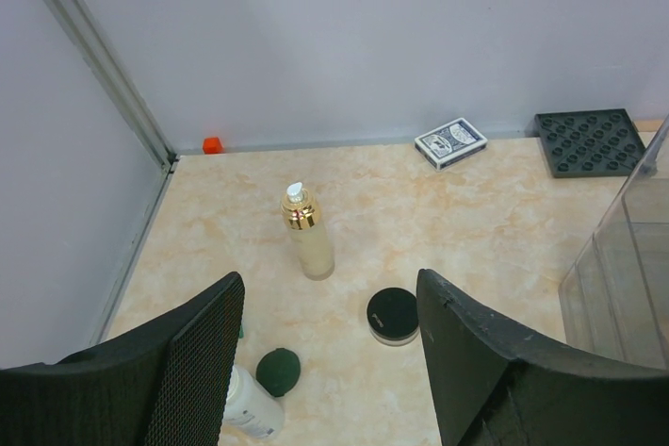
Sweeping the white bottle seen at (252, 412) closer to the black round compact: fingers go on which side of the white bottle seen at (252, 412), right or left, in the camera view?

left

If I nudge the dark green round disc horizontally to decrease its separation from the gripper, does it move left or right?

right

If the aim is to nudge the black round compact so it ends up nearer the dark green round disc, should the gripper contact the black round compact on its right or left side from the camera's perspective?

right

